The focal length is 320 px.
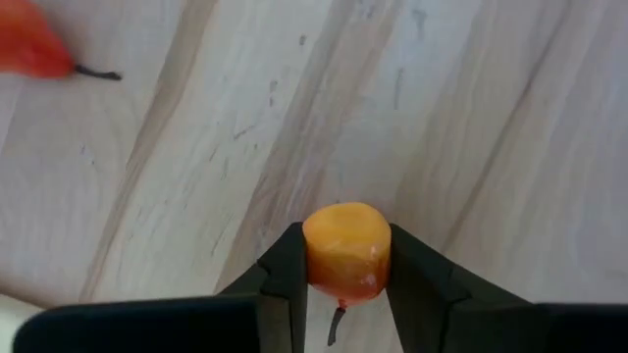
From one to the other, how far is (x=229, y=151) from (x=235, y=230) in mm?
29

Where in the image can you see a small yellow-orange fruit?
(345, 244)

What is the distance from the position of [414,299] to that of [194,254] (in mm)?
79

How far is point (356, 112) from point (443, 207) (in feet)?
0.14

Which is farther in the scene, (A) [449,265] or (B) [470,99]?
(B) [470,99]

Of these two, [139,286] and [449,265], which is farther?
[139,286]

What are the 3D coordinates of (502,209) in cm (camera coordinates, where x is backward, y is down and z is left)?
(-10.8, 1.0, -6.4)

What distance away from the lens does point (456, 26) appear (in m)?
0.10

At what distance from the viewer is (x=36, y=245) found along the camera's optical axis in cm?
11.9

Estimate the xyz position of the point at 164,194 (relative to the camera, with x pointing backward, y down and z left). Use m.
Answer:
(-0.115, 0.005, 0.055)

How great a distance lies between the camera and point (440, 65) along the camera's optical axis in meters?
0.11

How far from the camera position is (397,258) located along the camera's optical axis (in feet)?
0.28

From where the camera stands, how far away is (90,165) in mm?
115

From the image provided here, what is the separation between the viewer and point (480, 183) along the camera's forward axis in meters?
0.11

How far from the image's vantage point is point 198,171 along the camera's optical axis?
113 millimetres

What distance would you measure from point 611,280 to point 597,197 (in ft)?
0.10

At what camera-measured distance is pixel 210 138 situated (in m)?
0.11
